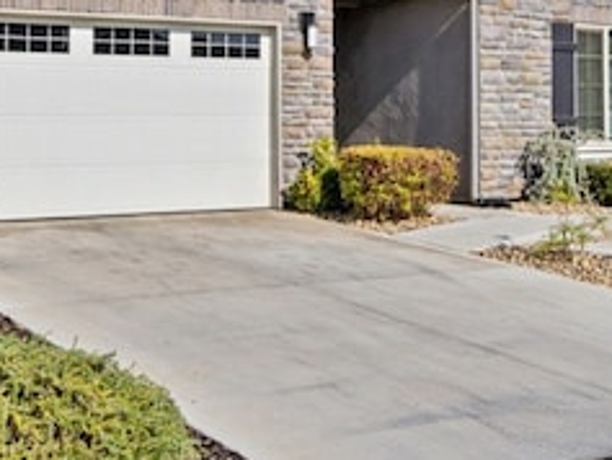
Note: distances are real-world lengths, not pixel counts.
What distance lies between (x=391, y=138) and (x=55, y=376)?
36.9 ft

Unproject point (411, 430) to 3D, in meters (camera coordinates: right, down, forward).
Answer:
(0.52, 1.00, 5.58)

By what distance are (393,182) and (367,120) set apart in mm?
3981

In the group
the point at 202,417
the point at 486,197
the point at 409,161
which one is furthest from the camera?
the point at 486,197

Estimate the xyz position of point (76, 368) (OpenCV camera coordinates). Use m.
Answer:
(-1.07, 0.64, 4.81)

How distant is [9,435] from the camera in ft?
14.1

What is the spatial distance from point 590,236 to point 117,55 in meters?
5.39

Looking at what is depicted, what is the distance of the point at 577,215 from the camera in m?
13.4

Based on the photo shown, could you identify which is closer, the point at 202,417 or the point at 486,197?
the point at 202,417

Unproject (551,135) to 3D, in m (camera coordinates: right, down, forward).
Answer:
(3.31, -1.33, 14.78)

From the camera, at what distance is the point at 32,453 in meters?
4.21

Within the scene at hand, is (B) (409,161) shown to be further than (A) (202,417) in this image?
Yes

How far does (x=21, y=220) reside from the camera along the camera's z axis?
36.5ft

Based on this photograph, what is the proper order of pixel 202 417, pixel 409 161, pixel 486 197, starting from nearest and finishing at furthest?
pixel 202 417
pixel 409 161
pixel 486 197

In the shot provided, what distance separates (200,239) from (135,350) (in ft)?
13.6

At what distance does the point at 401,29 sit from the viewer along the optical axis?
15126 millimetres

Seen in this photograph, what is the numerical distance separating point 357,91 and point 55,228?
6.48 metres

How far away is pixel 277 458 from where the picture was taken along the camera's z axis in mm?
5007

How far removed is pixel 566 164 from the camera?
48.0 ft

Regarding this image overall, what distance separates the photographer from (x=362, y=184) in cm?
1208

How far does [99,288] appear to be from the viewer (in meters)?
8.14

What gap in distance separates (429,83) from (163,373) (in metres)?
9.43
